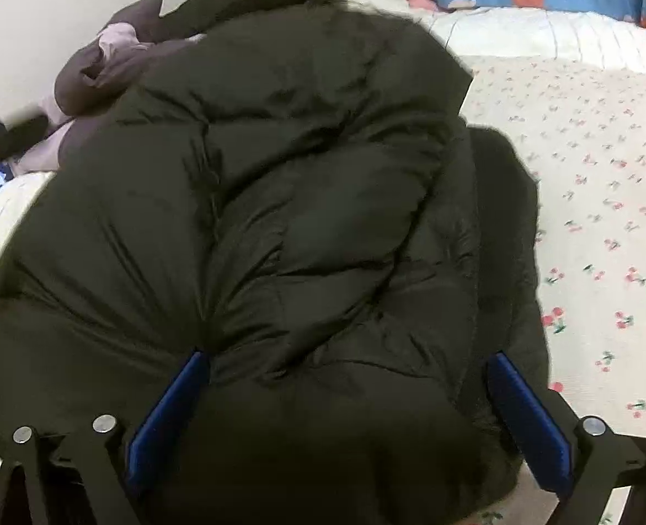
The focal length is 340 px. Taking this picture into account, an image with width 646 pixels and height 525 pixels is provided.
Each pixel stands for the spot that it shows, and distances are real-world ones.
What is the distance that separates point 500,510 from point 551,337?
0.098 metres

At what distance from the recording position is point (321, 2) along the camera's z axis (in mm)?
620

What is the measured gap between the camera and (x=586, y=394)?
0.122 meters

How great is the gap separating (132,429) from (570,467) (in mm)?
101

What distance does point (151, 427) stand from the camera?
0.223ft

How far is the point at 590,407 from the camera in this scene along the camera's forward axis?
11.6 cm

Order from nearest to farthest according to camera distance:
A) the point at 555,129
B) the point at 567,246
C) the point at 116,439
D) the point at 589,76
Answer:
the point at 116,439 → the point at 567,246 → the point at 555,129 → the point at 589,76

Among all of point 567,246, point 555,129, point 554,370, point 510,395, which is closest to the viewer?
point 510,395

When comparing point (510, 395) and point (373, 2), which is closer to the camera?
point (510, 395)

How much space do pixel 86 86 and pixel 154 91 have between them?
257mm

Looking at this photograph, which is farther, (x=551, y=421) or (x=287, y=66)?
(x=287, y=66)

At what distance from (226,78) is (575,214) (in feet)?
0.848

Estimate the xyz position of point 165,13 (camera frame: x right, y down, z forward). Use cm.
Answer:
(-45.1, -68.2, 68.0)

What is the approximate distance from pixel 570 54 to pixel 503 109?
0.346m

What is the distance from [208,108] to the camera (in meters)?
0.147

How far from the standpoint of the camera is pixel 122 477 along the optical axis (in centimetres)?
5.1

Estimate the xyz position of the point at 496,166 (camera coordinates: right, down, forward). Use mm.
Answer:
(110, -61, 190)

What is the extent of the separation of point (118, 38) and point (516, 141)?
57.0 centimetres

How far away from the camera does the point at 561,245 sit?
19.5 centimetres

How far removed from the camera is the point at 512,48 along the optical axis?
1.640 feet

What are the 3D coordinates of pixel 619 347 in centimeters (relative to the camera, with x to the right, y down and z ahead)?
(16.3, 4.9, 13.1)

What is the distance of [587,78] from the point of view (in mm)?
366

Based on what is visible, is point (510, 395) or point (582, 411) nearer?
point (510, 395)
